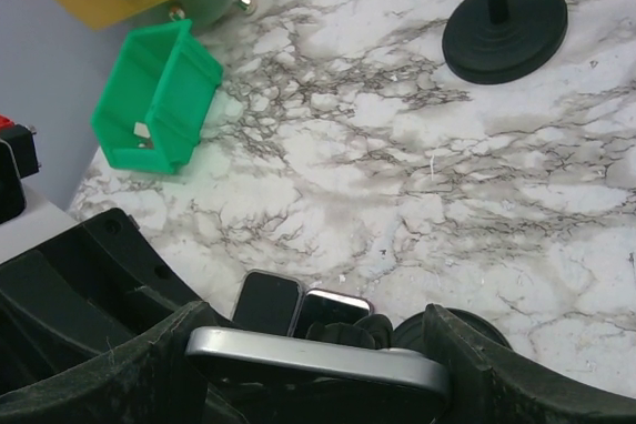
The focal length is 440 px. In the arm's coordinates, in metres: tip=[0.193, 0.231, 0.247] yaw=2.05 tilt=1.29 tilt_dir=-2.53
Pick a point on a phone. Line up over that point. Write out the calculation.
Phone: at (269, 298)
Going straight down, the gripper lands at: (457, 385)
Error right in the image ≈ -0.170 m
Error up in the image ≈ 0.092 m
Image right, in the arm's axes = (cos(yaw), sin(yaw)) = (cos(2.05), sin(2.05)) = (-0.461, 0.887)
Image up, in the arm's axes = (-sin(yaw), cos(yaw)) = (-0.887, -0.461)
Move = error right × image right + error up × image up = -0.170 × (-0.461, 0.887) + 0.092 × (-0.887, -0.461) = (-0.003, -0.193) m
Goal = tip + move = (0.193, 0.231) + (-0.003, -0.193) = (0.190, 0.038) m
Length of the move = √((-0.003)² + (-0.193)²) = 0.193 m
Lined up before the move (within 0.02 m)? 0.193 ≥ 0.02, so no
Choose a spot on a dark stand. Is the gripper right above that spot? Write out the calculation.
Dark stand: at (501, 34)
Going straight down, the gripper lands at: (457, 385)
Error right in the image ≈ 0.083 m
Error up in the image ≈ 0.305 m
Image right, in the arm's axes = (cos(yaw), sin(yaw)) = (cos(2.05), sin(2.05)) = (-0.461, 0.887)
Image up, in the arm's axes = (-sin(yaw), cos(yaw)) = (-0.887, -0.461)
Move = error right × image right + error up × image up = 0.083 × (-0.461, 0.887) + 0.305 × (-0.887, -0.461) = (-0.309, -0.067) m
Goal = tip + move = (0.193, 0.231) + (-0.309, -0.067) = (-0.116, 0.164) m
Length of the move = √((-0.309)² + (-0.067)²) = 0.316 m
Lined up (within 0.02 m)? 0.316 ≥ 0.02, so no
